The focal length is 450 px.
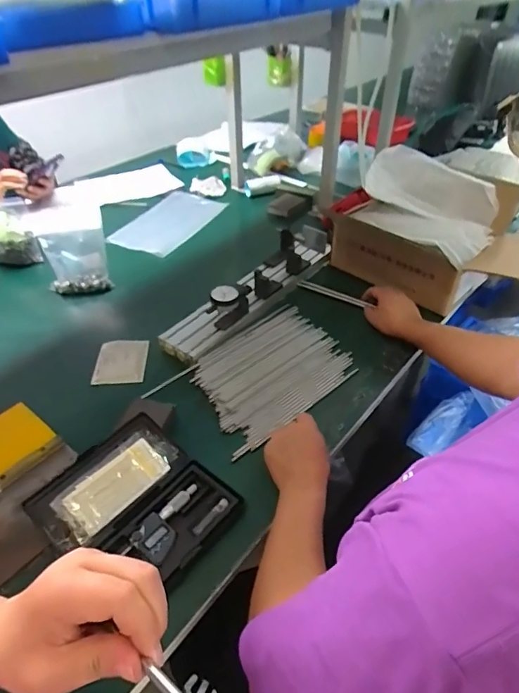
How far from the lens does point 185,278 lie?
1.11m

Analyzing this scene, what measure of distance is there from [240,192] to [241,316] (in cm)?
52.4

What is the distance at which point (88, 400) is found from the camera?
77.0 centimetres

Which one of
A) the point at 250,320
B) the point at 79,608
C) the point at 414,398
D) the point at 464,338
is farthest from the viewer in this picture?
the point at 414,398

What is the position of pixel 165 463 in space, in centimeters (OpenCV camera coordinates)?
(-13.3, 16.5, 63.5)

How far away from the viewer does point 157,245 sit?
3.678 feet

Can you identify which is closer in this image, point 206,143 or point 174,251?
point 174,251

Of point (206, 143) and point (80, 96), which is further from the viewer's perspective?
point (206, 143)

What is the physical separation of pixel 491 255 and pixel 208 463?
625 mm

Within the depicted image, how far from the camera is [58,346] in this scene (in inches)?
30.99

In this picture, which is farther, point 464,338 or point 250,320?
point 250,320

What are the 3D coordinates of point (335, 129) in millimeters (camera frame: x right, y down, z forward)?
(179, -514, 1064)

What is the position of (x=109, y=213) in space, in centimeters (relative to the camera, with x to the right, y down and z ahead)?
(-37.9, -33.6, 113.3)

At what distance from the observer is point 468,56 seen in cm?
169.8

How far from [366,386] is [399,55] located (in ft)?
2.95

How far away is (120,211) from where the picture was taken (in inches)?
45.20

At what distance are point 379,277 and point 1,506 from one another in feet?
2.57

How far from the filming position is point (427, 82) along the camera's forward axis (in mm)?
1789

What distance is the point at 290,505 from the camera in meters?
0.57

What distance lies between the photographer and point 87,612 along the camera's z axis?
0.756 feet

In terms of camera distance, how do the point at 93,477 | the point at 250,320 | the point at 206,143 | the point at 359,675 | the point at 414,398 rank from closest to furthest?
the point at 359,675, the point at 93,477, the point at 250,320, the point at 414,398, the point at 206,143

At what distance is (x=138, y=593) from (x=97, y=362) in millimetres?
597

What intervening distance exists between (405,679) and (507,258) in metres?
0.75
